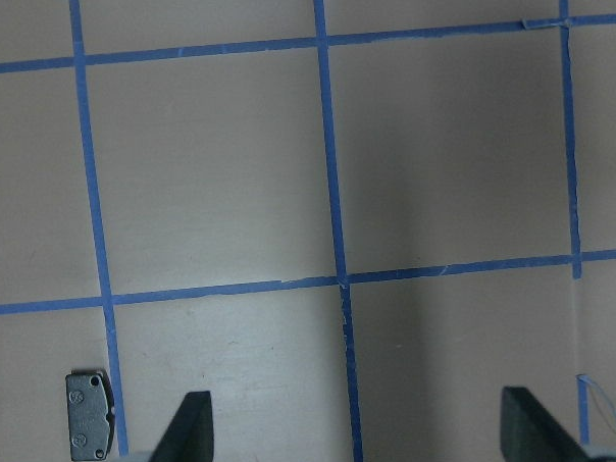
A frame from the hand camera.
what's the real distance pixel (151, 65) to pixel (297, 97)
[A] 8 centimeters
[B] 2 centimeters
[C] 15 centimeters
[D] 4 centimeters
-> C
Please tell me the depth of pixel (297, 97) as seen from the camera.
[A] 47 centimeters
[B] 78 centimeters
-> A
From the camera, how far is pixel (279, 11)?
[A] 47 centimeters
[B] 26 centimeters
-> A
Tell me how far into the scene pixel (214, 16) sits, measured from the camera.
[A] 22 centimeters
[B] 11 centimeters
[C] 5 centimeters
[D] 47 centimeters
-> D
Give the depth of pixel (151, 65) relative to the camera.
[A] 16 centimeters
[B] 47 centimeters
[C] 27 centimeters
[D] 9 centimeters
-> B
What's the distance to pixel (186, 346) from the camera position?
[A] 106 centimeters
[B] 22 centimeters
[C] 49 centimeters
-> C
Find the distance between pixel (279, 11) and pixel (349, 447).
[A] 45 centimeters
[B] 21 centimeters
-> A
